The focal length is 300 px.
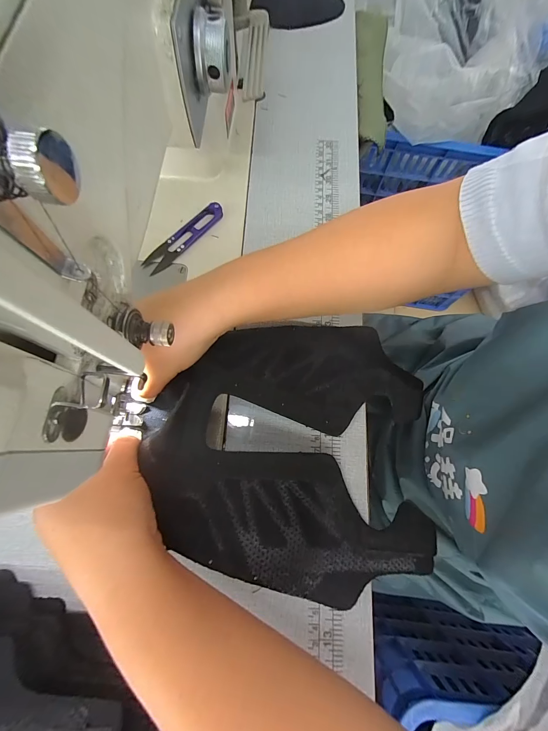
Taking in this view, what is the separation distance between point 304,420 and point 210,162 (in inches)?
11.52

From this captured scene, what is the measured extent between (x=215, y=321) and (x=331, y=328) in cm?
12.7

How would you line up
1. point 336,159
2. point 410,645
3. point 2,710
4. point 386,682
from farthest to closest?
point 410,645 → point 386,682 → point 336,159 → point 2,710

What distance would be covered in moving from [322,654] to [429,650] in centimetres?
36.2

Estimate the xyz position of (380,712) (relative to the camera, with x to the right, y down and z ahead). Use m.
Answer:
(0.060, 0.197, 0.169)

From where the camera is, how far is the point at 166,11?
154 millimetres

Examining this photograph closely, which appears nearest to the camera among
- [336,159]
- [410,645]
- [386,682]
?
[336,159]

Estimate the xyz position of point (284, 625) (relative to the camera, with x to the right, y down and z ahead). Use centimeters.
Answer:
(0.8, 20.0, 22.8)

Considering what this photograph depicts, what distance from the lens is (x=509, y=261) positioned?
210 millimetres

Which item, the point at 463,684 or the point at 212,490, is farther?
the point at 463,684

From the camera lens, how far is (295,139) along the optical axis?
1.150 feet

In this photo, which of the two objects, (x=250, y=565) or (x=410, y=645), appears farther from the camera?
(x=410, y=645)

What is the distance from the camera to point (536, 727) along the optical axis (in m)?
0.31

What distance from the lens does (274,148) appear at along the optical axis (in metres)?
0.35

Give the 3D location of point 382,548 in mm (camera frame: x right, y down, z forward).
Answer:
(90, 152, 247)

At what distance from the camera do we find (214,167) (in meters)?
0.33

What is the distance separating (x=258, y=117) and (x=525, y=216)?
32.3 centimetres

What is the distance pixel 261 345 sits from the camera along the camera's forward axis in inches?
10.15

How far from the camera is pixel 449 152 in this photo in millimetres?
566

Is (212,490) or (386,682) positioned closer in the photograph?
(212,490)

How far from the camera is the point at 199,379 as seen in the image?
0.23 metres

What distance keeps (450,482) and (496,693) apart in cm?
35.4

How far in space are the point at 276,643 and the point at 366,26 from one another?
69.7 cm
